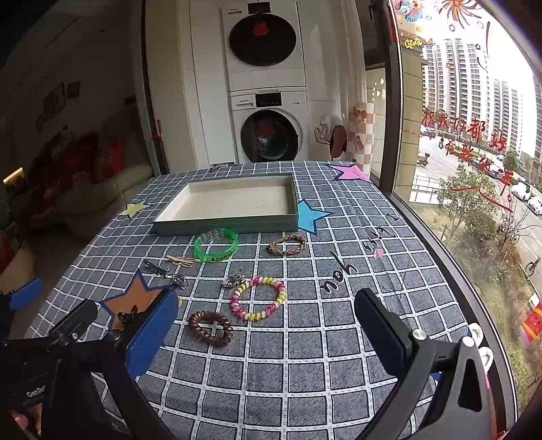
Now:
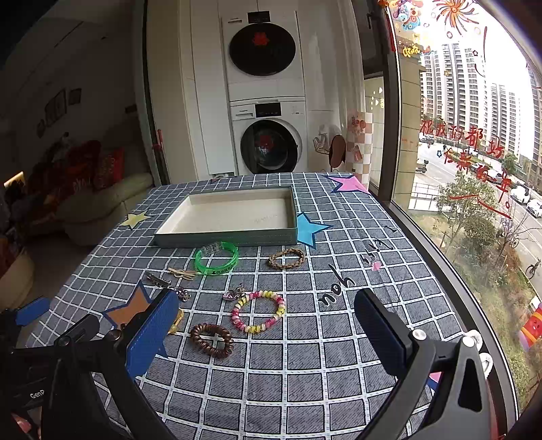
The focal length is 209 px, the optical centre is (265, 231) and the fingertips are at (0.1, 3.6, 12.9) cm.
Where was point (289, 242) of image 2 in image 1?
[290, 228]
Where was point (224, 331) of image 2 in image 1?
[222, 319]
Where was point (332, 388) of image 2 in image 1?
[334, 378]
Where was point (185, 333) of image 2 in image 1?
[183, 322]
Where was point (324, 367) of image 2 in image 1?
[326, 356]
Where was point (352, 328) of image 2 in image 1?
[354, 316]
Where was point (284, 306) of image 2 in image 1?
[285, 293]
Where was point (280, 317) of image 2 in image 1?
[281, 304]
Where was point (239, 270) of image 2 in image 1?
[239, 257]
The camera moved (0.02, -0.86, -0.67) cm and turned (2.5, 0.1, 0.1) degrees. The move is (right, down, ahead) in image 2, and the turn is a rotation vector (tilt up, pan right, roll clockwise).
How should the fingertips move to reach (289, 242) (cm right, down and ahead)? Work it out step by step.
Match in image 1: (290, 228)
Lens distortion: small
With the camera's turn undone = (290, 228) rotated by (-2.5, -0.1, -0.1) degrees = (290, 237)
Disparity in y = 237 - 242 = -5 px, too small to triangulate
Depth by eye ≈ 37.4 cm
Right of the camera = (x - centre x) · depth / focal length = (289 - 265) · 37.4 / 209 = 4.3 cm
Down from the camera = (y - centre y) · depth / focal length = (242 - 231) · 37.4 / 209 = 2.0 cm
From the fingertips = (right, down, depth) - fingertips = (4.3, 2.0, 37.4) - (0.1, 3.6, 12.9) = (4.2, -1.6, 24.5) cm
If I closed now, would that point be between the fingertips? no
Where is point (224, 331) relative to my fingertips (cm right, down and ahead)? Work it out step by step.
Match in image 1: (222, 319)
Lens distortion: small
With the camera's turn undone = (222, 319) rotated by (-2.5, -0.1, -0.1) degrees = (221, 330)
Disparity in x = 221 - 224 = -3 px, too small to triangulate
Depth by eye ≈ 21.8 cm
Right of the camera ≈ -4.7 cm
Down from the camera ≈ 11.6 cm
From the fingertips = (right, down, depth) - fingertips = (-4.7, 11.6, 21.8) - (0.1, 3.6, 12.9) = (-4.8, 8.0, 8.9) cm
If I closed now, would that point be between the fingertips? no
